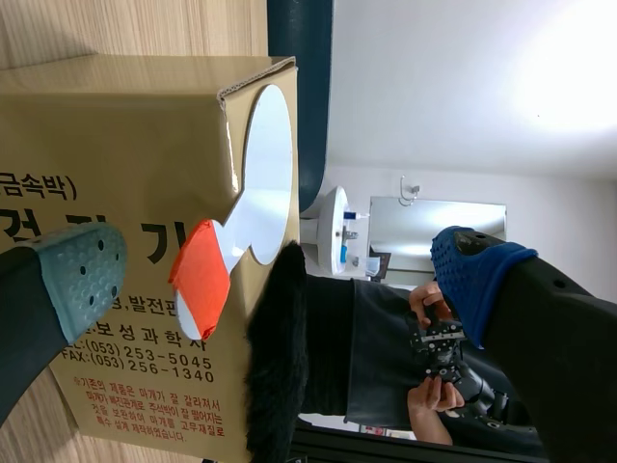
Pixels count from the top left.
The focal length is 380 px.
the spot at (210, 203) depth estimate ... 4.7 inches
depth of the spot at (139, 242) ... 5.2 inches
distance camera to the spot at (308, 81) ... 22.8 inches
